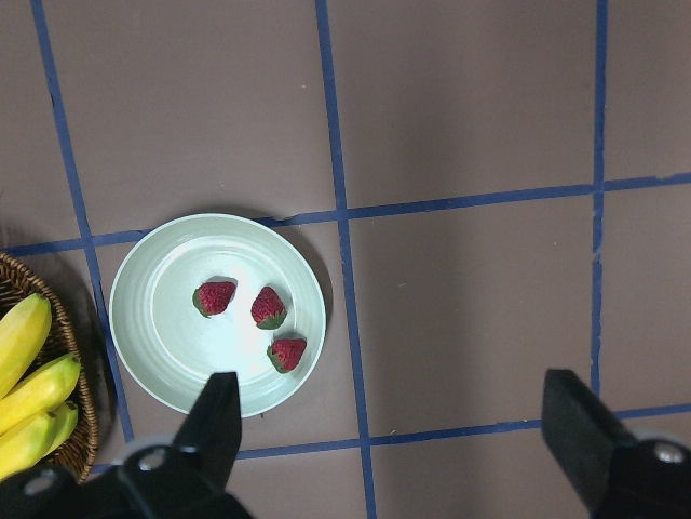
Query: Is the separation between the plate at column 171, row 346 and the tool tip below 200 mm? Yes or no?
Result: no
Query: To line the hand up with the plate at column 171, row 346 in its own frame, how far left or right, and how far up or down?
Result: left by 188 mm, down by 107 mm
